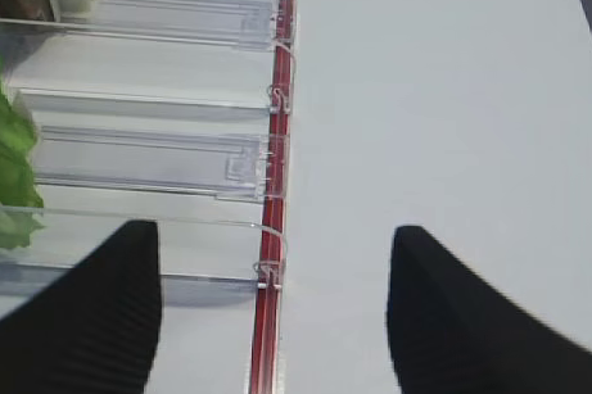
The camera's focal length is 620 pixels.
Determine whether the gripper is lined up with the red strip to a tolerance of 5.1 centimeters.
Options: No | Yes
No
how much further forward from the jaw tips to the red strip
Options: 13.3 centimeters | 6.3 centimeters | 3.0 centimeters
13.3 centimeters
